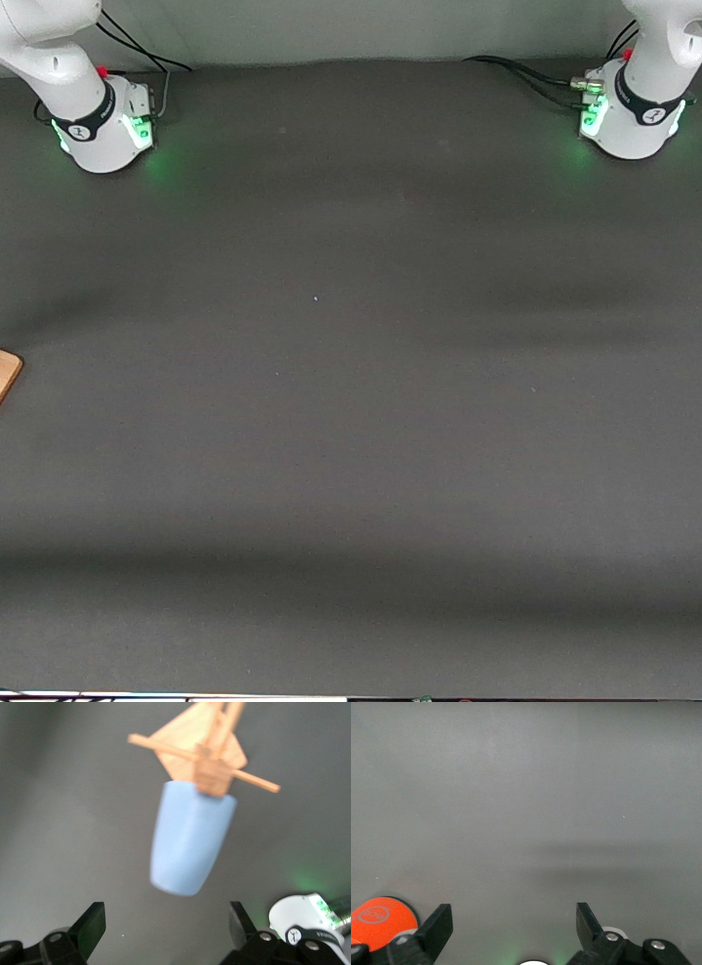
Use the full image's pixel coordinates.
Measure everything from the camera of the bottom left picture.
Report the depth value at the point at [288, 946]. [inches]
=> 4.1 inches
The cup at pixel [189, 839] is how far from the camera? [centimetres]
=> 20.4 centimetres
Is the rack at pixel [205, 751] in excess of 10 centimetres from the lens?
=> Yep
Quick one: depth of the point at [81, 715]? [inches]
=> 17.9 inches
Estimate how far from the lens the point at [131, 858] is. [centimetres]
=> 60.1 centimetres
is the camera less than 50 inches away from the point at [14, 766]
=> Yep
